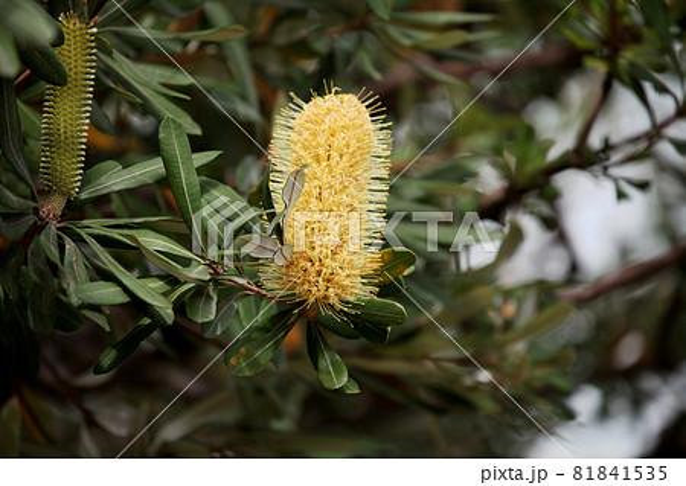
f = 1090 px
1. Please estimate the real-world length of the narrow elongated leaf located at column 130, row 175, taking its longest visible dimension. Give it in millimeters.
73
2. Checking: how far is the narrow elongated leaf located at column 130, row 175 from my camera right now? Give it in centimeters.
55.8
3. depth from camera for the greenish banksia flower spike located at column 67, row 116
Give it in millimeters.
531
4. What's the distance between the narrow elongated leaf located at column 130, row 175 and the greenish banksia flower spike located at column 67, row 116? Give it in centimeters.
4.6
